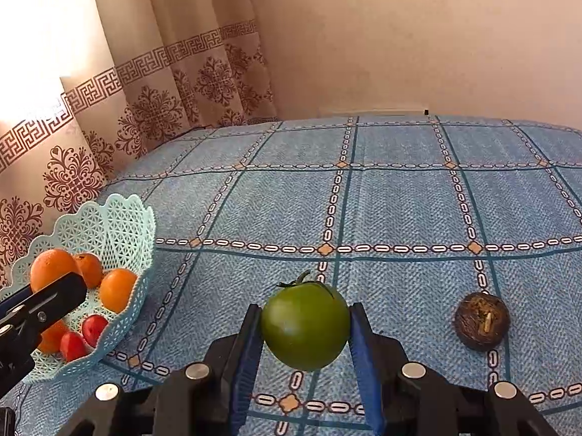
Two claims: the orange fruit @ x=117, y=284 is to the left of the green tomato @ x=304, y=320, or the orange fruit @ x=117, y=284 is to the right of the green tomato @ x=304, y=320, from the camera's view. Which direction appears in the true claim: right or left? Left.
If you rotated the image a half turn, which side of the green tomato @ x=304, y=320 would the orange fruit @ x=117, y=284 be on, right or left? Right.
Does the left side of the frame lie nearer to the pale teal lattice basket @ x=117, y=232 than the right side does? Yes.
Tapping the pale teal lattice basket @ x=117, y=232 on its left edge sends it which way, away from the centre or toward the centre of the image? Toward the centre.
